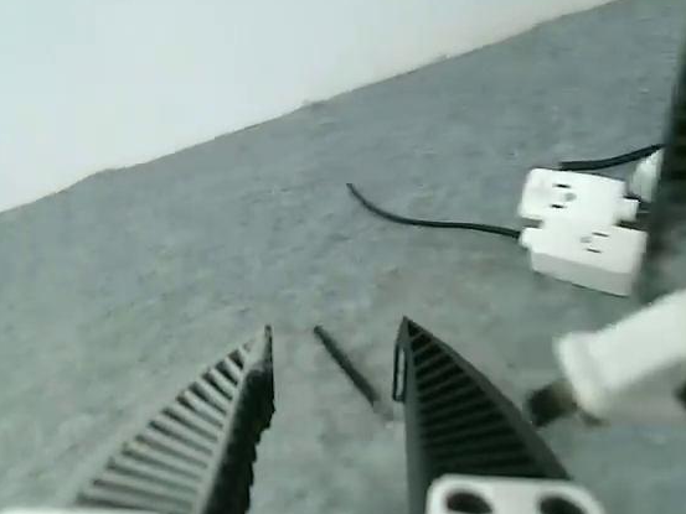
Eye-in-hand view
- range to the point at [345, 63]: 45.2 centimetres
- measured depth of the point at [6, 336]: 34.9 centimetres
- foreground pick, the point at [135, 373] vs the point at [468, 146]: The point at [135, 373]
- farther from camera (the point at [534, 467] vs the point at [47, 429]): The point at [47, 429]
